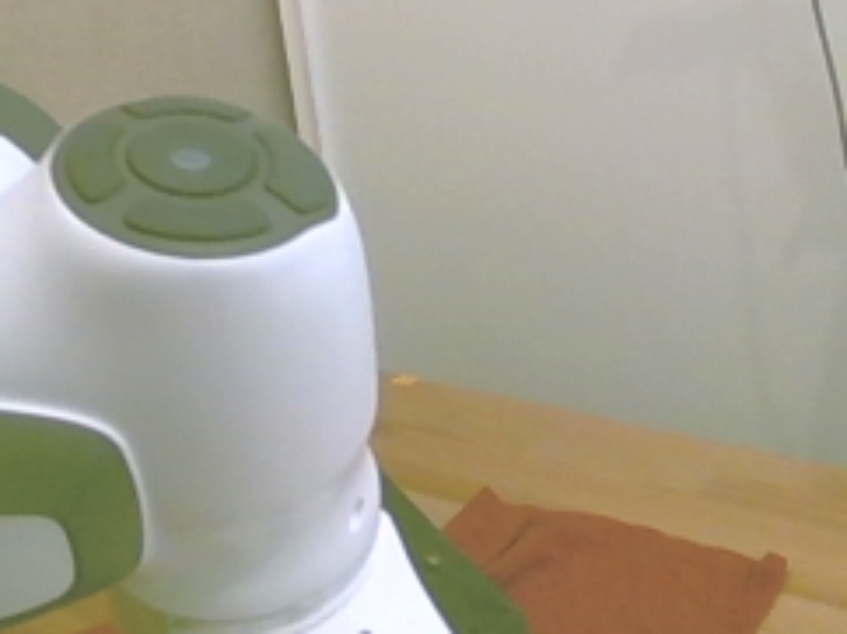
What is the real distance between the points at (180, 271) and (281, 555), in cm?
10.4
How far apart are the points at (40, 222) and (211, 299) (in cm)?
4.6
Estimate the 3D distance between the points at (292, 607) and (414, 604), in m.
0.041
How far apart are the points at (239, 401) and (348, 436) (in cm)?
4.3
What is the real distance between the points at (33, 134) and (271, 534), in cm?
15.0
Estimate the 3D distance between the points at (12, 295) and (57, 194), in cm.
2.7
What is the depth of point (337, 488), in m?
0.388
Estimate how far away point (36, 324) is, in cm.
33.2
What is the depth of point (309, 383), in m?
0.351
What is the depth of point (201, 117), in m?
0.362
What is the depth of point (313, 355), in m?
0.348
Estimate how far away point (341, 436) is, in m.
0.371
